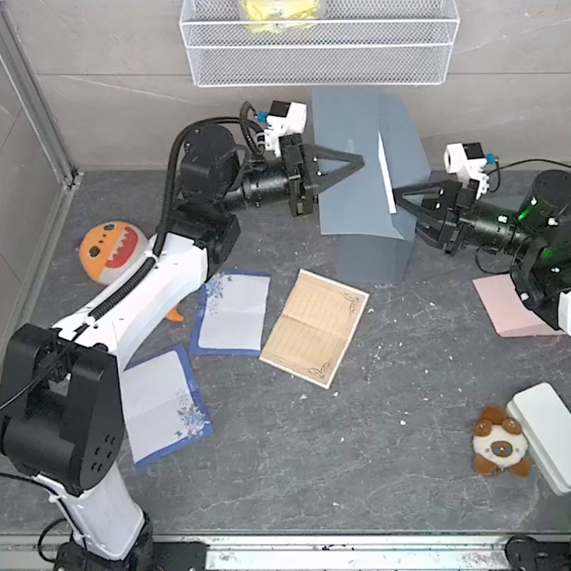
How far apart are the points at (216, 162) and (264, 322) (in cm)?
44.5
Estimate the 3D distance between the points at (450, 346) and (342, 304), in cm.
19.8
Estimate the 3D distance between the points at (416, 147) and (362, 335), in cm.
36.4
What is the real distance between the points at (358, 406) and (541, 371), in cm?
31.3
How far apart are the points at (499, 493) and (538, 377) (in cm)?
20.6
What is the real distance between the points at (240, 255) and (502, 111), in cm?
59.7
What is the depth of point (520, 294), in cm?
66.0
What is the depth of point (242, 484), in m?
0.83
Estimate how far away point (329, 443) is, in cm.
86.7
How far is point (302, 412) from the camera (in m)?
0.90
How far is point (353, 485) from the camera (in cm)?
83.0
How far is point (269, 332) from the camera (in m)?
0.98
